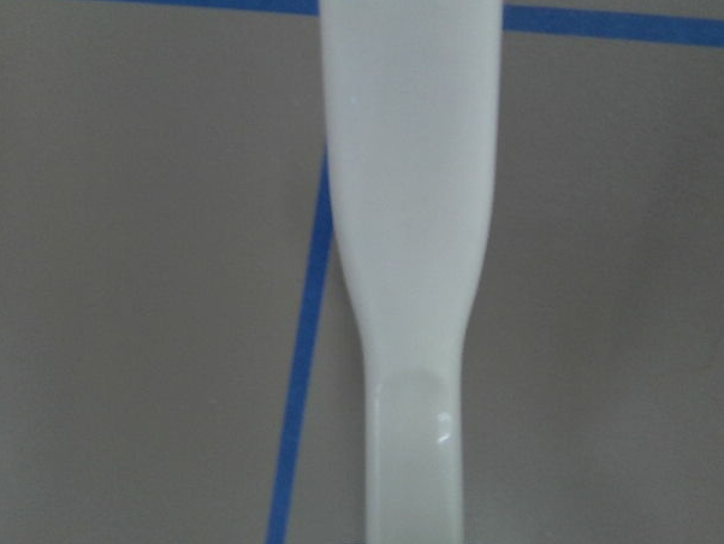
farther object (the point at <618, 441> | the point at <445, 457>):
The point at <618, 441>
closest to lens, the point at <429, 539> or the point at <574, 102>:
The point at <429, 539>
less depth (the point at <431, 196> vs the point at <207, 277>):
The point at <431, 196>
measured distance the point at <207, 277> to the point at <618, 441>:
205mm
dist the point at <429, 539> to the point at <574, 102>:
179mm
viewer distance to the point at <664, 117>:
223mm
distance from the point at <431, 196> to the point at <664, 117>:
125mm
